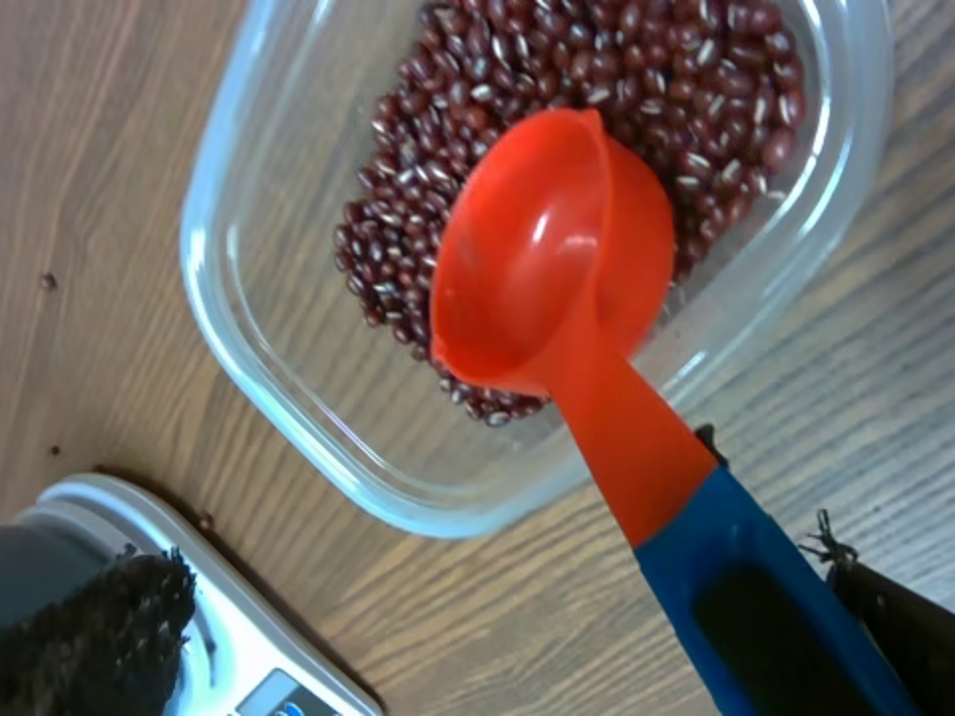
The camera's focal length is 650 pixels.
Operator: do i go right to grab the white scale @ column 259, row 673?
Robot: no
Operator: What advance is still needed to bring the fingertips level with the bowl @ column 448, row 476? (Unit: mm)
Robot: 142 mm
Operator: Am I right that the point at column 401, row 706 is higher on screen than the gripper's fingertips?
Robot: no
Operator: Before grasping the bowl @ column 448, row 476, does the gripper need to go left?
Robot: yes
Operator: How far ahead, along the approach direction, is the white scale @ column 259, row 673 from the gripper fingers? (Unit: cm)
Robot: 15.7 cm
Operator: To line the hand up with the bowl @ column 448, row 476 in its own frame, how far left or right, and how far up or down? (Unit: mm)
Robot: left 25 mm / down 79 mm
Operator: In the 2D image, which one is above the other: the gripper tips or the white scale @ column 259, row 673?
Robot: the gripper tips
